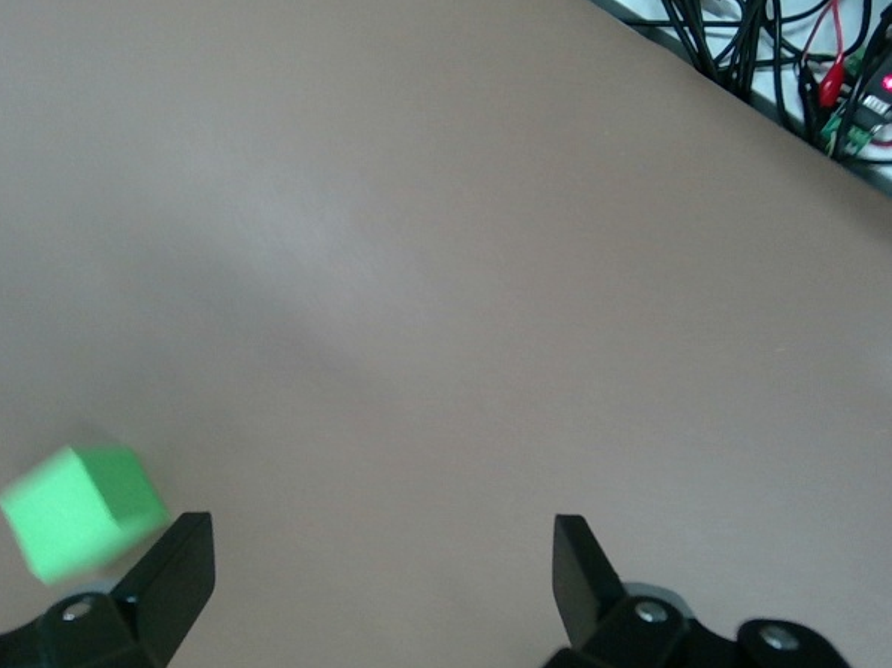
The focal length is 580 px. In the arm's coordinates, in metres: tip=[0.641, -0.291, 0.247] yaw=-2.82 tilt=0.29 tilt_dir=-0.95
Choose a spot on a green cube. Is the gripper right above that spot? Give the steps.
Green cube: at (79, 510)
Going straight down, the gripper lands at: (437, 480)
Error right in the picture ≈ -0.231 m
Error up in the picture ≈ -0.013 m
Picture right, in the arm's axes = (cos(yaw), sin(yaw)) = (cos(-2.82), sin(-2.82)) = (-0.949, -0.316)
Picture up, in the arm's axes = (-sin(yaw), cos(yaw)) = (0.316, -0.949)
Move = error right · picture right + error up · picture up = -0.231 · (-0.949, -0.316) + (-0.013) · (0.316, -0.949) = (0.215, 0.085) m
Goal = tip + move = (0.641, -0.291) + (0.215, 0.085) = (0.856, -0.206) m
Length of the move = √(0.215² + 0.085²) = 0.231 m
Lined up (within 0.02 m)? 0.231 ≥ 0.02, so no
